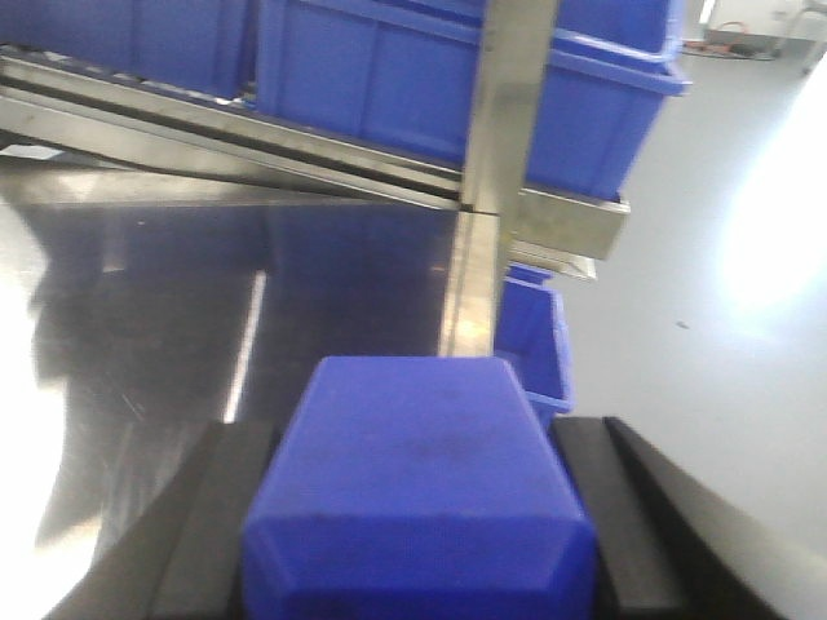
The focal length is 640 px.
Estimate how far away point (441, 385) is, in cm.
10.5
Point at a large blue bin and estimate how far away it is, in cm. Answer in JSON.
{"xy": [418, 497], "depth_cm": 7.6}
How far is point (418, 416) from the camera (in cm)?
9.5
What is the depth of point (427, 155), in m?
0.732
